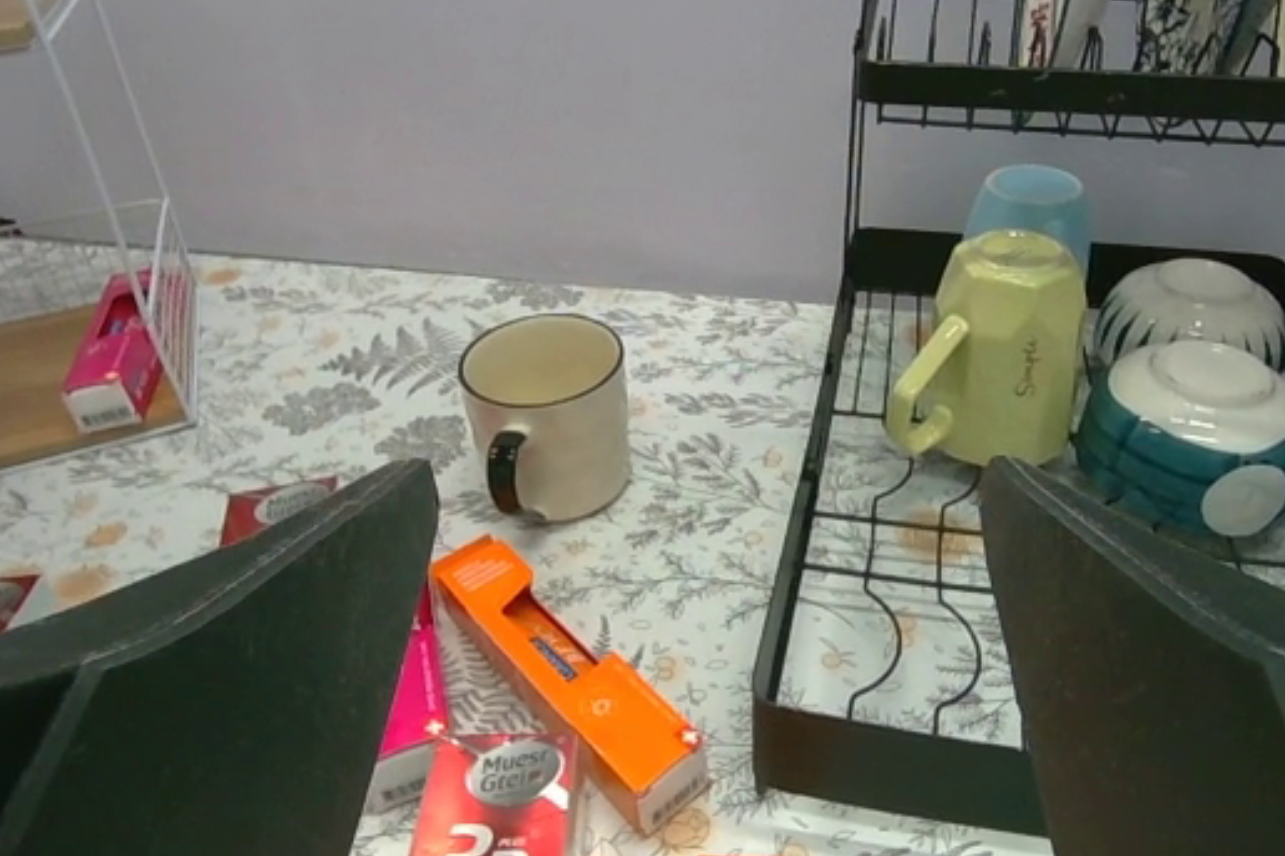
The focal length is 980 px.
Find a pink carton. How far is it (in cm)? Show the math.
Pixel: (110, 381)
Edges: (80, 343), (158, 378)
Apparent size = √((158 - 80)² + (378 - 343)²) = 85 px
Actual size ≈ 5.1 cm
Distance from the camera = focal length · actual size / apparent size = 980 · 5.1 / 85 = 58.8 cm
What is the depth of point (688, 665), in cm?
46.2
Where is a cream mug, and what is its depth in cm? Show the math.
Pixel: (544, 376)
Edges: (538, 314), (550, 520)
Apparent size = √((550 - 538)² + (520 - 314)²) = 206 px
Actual size ≈ 11.7 cm
Distance from the camera = focal length · actual size / apparent size = 980 · 11.7 / 206 = 55.7 cm
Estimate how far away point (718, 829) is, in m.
0.39
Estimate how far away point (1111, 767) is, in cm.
10.0
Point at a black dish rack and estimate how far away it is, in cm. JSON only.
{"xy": [842, 757], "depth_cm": 36.1}
